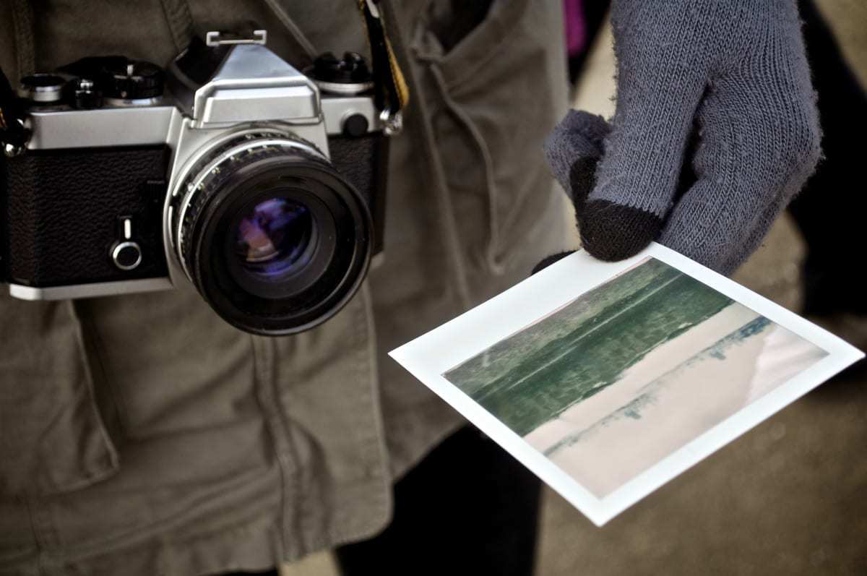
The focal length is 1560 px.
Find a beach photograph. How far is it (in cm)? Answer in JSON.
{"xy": [632, 371], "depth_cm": 38.7}
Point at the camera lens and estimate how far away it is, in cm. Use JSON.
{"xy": [269, 233], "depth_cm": 44.9}
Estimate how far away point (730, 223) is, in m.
0.389
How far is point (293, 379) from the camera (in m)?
0.479
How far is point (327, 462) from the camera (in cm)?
49.3
